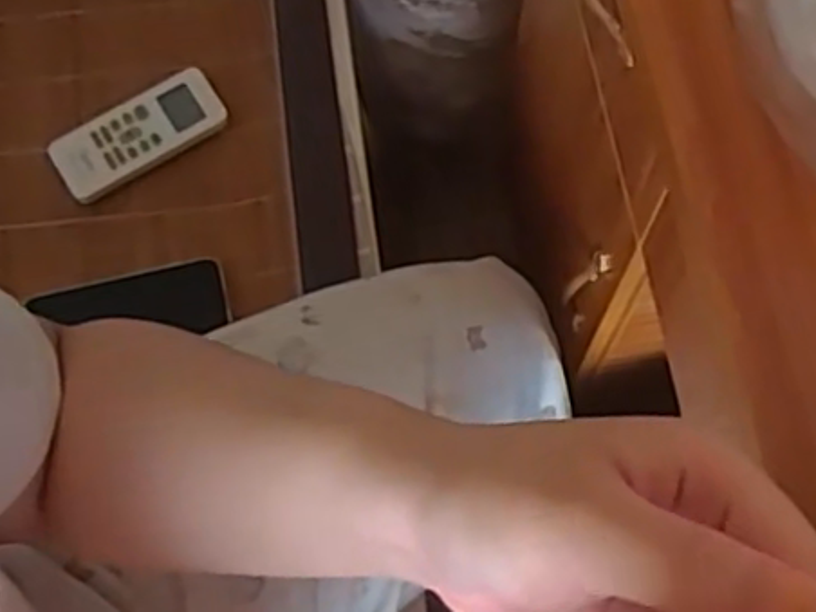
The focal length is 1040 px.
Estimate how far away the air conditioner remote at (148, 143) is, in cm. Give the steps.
Endpoints: (61, 177), (215, 92)
Physical size ~ 13.5 cm
Size in the image = sqrt((215 - 61)**2 + (177 - 92)**2) = 176 px
Depth = focal length * physical size / size in the image = 1040 * 13.5 / 176 = 79.8 cm
